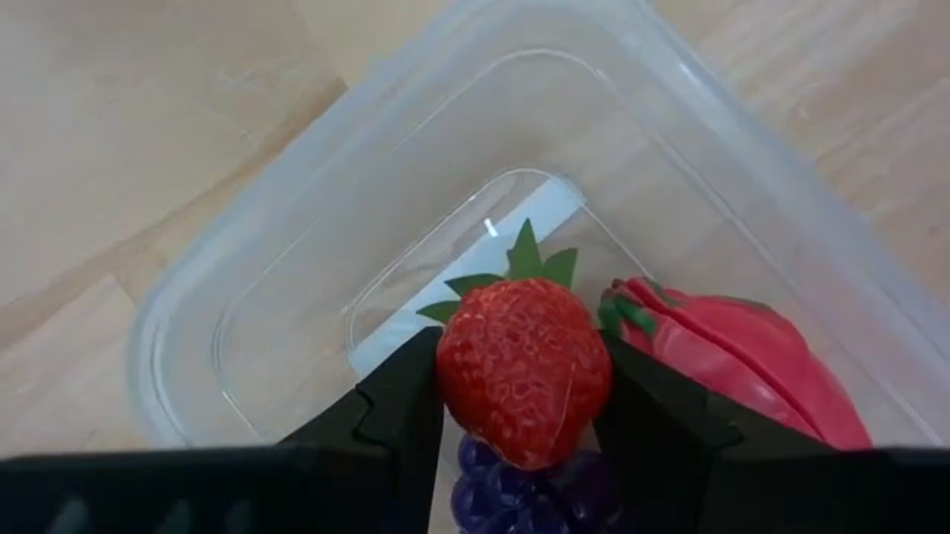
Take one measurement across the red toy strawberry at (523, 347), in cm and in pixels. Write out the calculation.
True span ≈ 2.8 cm
Endpoints: (437, 374), (592, 327)
Span in pixels = √((592 - 437)² + (374 - 327)²) = 162 px
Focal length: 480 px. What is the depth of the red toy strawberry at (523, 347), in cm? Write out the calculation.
Distance = focal length · true span / span in pixels = 480 · 2.8 / 162 = 8.3 cm
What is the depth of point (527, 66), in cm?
13.7
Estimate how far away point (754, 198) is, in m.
0.134
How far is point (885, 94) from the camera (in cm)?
13.2
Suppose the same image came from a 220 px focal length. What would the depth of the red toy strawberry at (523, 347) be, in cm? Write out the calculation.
Distance = focal length · true span / span in pixels = 220 · 2.8 / 162 = 3.8 cm
